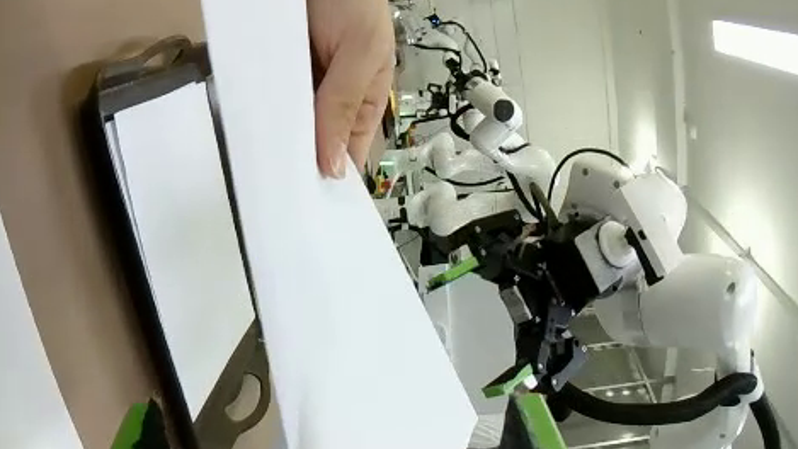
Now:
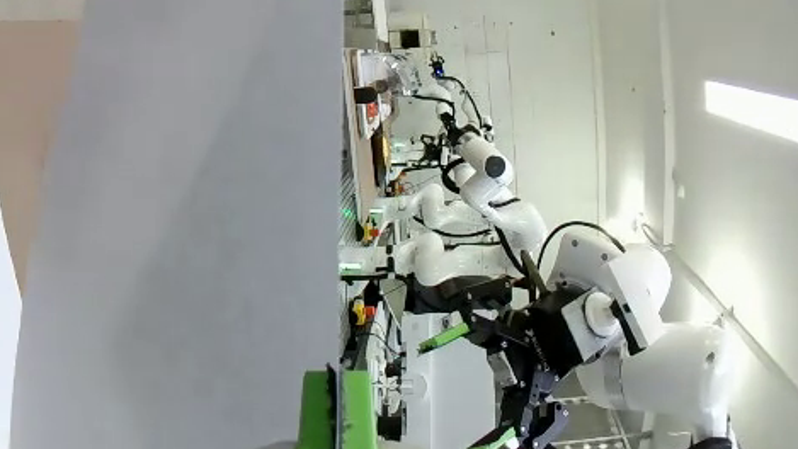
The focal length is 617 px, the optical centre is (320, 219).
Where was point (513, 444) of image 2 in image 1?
[530, 382]
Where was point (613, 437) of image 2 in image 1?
[636, 383]
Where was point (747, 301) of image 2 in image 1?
[764, 242]
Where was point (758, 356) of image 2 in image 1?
[776, 296]
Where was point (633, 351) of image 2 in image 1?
[651, 281]
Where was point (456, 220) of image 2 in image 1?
[468, 169]
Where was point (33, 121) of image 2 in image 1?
[15, 71]
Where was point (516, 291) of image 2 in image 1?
[527, 223]
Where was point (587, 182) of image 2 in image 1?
[599, 129]
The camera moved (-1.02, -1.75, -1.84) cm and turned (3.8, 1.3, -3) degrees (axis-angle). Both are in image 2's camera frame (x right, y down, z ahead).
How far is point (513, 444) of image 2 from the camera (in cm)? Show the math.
Same point in image 1: (530, 382)
Lens distortion: too large to triangulate
Depth by eye ≈ 45.6 cm
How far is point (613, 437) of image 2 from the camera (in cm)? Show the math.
Same point in image 1: (636, 383)
Lens distortion: too large to triangulate
Depth by eye ≈ 426.1 cm
